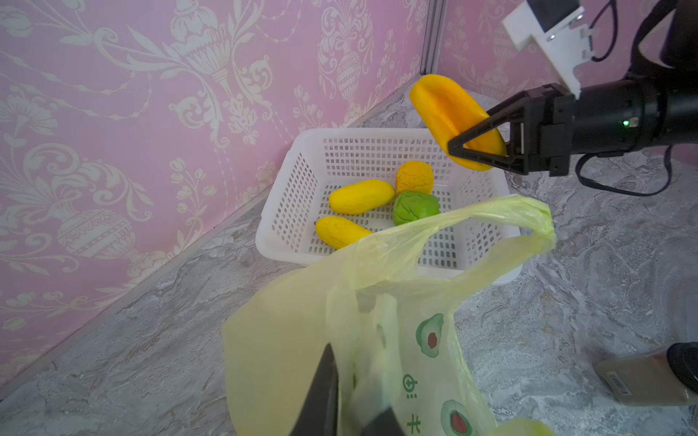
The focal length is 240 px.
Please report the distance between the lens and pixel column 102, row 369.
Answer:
~376 millimetres
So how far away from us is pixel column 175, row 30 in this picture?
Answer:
~329 millimetres
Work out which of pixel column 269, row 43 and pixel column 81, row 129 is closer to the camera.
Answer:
pixel column 81, row 129
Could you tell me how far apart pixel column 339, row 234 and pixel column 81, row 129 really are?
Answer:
~366 millimetres
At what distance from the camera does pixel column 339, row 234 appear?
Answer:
~402 millimetres
